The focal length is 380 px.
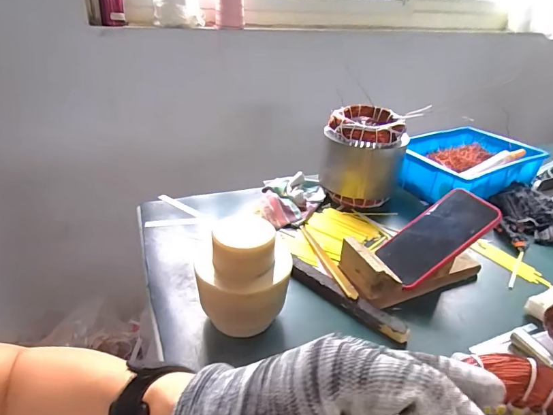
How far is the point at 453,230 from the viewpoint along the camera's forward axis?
21.22 inches

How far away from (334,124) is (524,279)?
394 mm

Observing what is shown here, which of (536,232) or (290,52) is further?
(290,52)

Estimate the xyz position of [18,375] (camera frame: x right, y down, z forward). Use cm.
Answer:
(-18.8, 12.2, 27.4)

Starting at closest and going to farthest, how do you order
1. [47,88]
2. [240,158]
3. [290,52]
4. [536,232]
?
[536,232] → [290,52] → [240,158] → [47,88]

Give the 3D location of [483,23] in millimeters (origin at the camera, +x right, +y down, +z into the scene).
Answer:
(721, -646, 1328)

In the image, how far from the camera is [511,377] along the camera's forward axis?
0.232 metres

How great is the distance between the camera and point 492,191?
757mm

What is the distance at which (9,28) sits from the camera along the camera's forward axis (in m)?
1.210

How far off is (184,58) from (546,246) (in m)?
0.964

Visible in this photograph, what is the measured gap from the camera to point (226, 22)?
3.303 ft

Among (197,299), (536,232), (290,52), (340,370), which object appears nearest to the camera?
(340,370)

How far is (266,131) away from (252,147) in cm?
7.2

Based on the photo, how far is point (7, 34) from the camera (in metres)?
1.224

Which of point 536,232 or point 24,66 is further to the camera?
point 24,66

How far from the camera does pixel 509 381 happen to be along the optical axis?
9.22 inches

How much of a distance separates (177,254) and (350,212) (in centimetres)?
33.0

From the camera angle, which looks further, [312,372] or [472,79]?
[472,79]

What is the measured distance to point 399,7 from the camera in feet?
4.037

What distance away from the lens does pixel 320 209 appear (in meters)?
0.715

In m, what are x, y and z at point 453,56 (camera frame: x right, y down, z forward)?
(0.628, -0.541, 1.352)

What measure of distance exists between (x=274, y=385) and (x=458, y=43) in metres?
1.492

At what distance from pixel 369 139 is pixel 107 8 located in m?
0.670
